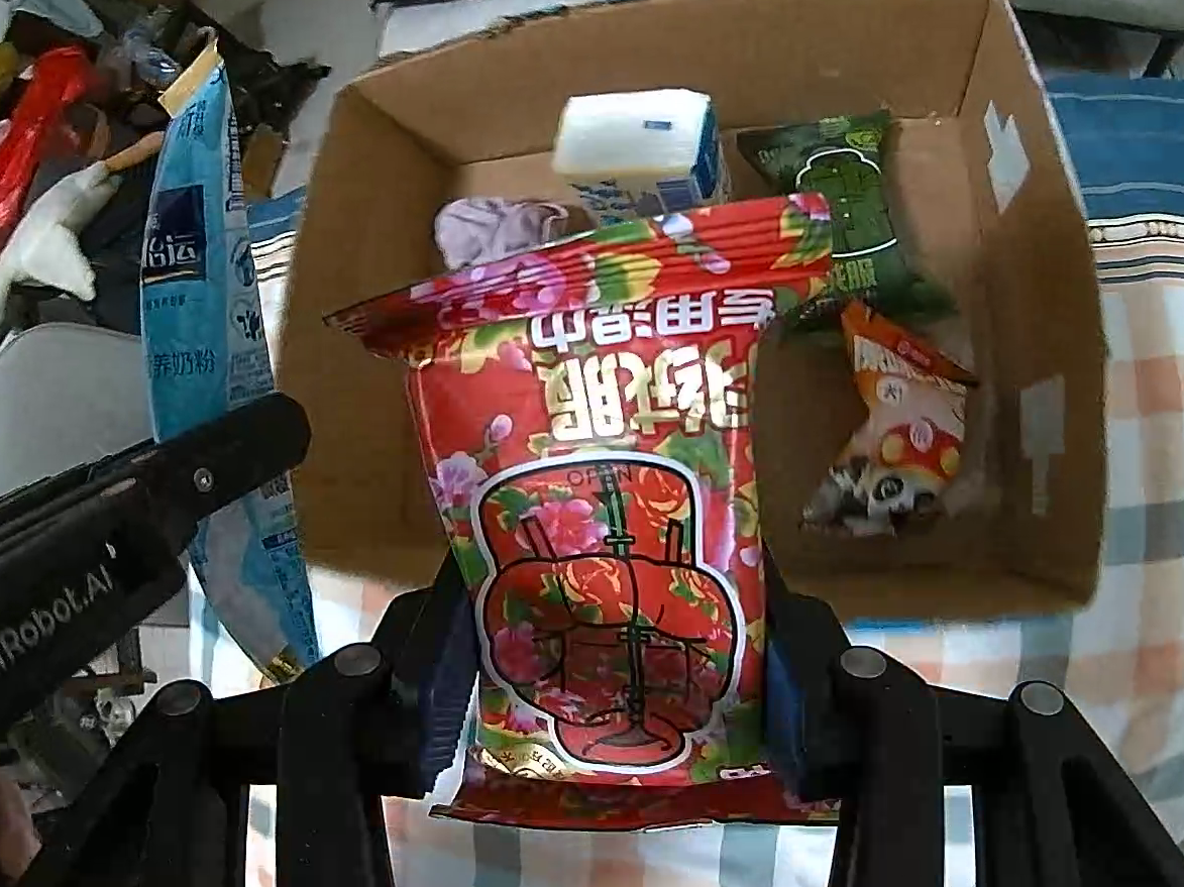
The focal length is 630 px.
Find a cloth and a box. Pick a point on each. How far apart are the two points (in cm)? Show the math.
Cloth: pixel (474, 231), depth ≈ 30.2 cm
Box: pixel (463, 117), depth ≈ 32.3 cm
Offset across the image ≈ 7.5 cm
Depth offset = 32.3 - 30.2 = 2.1 cm
Distance = √(offset across the image² + depth offset²) = √(7.5² + 2.1²) = 7.8 cm
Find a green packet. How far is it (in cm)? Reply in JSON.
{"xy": [834, 158], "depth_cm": 25.6}
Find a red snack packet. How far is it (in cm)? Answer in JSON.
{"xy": [581, 376], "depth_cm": 8.8}
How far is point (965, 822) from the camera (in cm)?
21.0
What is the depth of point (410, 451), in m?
0.344
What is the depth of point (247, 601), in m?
0.134
